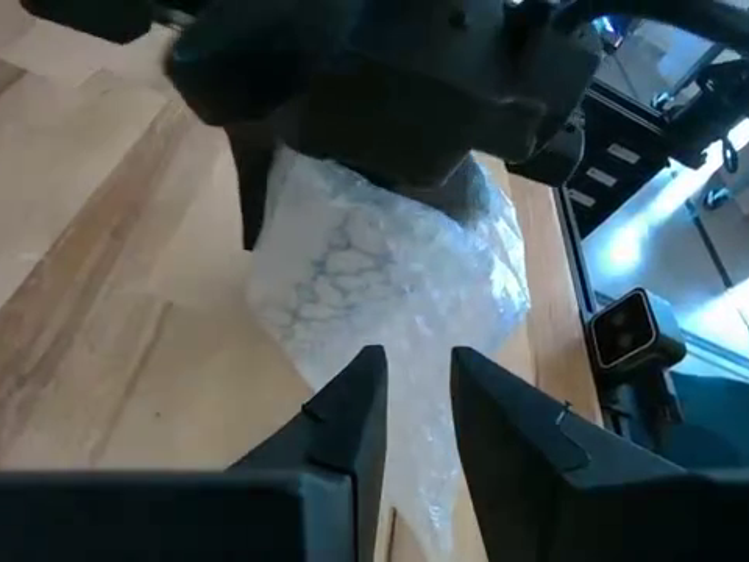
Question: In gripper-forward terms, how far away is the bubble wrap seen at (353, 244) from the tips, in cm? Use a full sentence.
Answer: The fingertips would come level with the bubble wrap seen at (353, 244) after a forward move of 6.3cm.

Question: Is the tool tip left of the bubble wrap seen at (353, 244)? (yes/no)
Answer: No.

